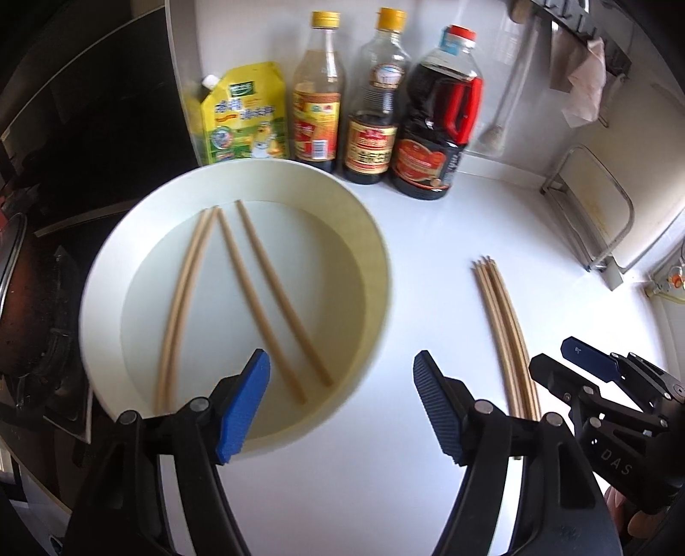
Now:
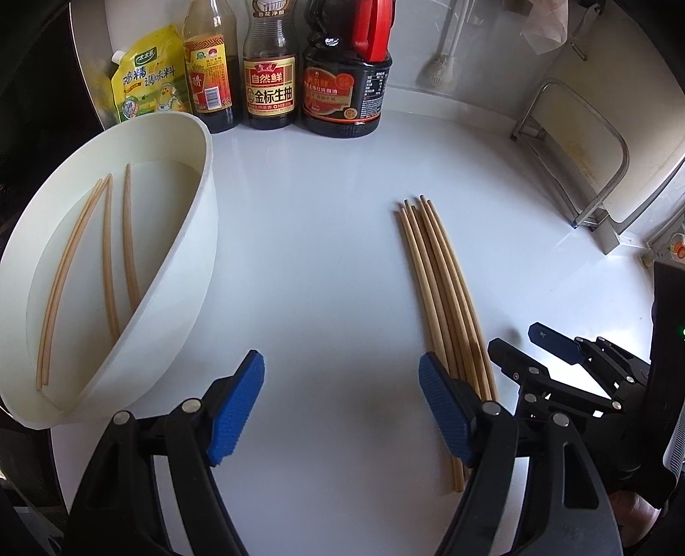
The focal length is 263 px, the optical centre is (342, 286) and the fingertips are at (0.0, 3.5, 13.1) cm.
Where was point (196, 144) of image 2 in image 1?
[331, 198]
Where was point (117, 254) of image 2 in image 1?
[262, 287]
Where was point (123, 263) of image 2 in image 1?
[273, 297]
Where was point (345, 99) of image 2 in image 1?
[434, 172]
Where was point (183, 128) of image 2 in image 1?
[314, 180]
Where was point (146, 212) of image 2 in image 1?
[284, 253]
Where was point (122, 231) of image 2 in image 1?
[260, 265]
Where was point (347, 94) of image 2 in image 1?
[436, 168]
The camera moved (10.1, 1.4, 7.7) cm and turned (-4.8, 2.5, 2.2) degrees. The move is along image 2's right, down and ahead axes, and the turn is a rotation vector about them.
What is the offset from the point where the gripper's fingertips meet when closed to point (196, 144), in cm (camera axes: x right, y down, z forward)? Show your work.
Same point in image 1: (331, 198)
Lens distortion: too large to triangulate
Estimated depth ≈ 16.8 cm
Right of the camera ≈ -12.0 cm
Down from the camera ≈ -11.7 cm
From the fingertips = (right, down, depth) − fingertips = (-12.0, -11.7, 16.8) − (0.0, 3.5, 13.1) = (-12.0, -15.2, 3.7) cm
Would closing now pinch that exact spot? no
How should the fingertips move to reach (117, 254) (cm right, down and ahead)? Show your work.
Same point in image 1: (262, 287)
Lens distortion: too large to triangulate
Estimated depth ≈ 15.7 cm
Right of the camera ≈ -18.6 cm
Down from the camera ≈ -2.6 cm
From the fingertips = (right, down, depth) − fingertips = (-18.6, -2.6, 15.7) − (0.0, 3.5, 13.1) = (-18.6, -6.1, 2.6) cm
Would closing now pinch that exact spot? no
